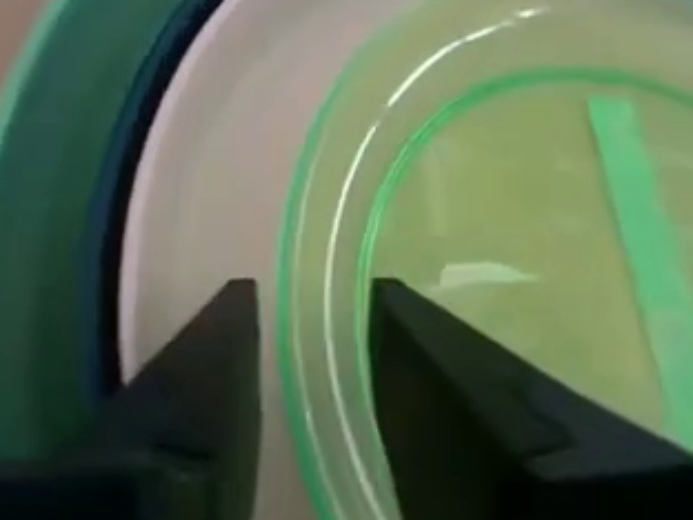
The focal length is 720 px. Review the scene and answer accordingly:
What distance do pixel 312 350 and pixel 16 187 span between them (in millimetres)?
58

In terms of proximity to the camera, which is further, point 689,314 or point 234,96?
point 689,314

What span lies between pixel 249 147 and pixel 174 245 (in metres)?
0.025

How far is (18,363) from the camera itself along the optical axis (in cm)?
9.8

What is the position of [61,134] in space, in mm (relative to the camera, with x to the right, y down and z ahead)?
(-45, -20, 109)

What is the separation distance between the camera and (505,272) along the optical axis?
0.158 m

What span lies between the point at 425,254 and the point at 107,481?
0.118 m

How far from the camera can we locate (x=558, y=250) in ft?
0.535

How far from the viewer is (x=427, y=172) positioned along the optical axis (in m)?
0.153

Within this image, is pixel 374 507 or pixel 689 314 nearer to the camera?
pixel 374 507

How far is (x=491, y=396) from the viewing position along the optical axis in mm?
74

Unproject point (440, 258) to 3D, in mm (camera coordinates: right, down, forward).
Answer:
(18, 0, 152)

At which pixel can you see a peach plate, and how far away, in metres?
[194, 141], 0.123 metres

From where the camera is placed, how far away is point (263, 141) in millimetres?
134

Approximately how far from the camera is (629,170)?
0.171m

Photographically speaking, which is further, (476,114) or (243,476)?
(476,114)

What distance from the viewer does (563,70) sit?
167mm

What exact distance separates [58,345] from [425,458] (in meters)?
0.053
